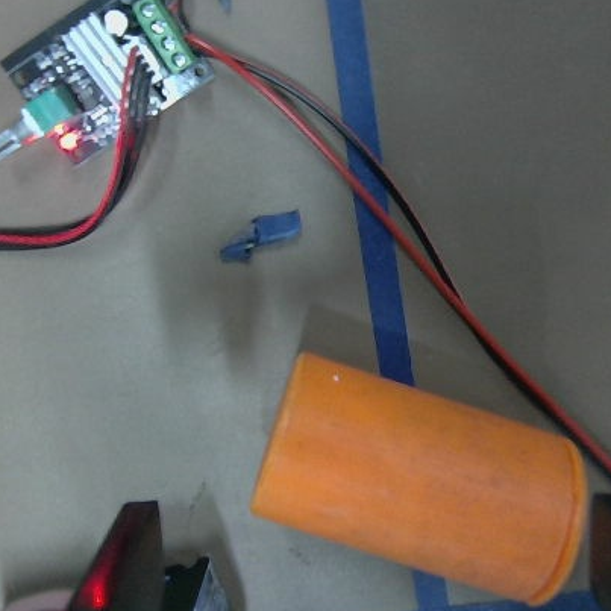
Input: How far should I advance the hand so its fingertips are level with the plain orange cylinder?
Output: 1.9 cm.
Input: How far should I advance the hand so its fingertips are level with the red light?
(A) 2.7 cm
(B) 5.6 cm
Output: (B)
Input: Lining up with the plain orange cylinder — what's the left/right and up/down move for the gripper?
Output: Right by 1.4 cm / up by 0.0 cm.
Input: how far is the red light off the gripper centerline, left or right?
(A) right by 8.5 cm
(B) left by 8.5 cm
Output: (B)
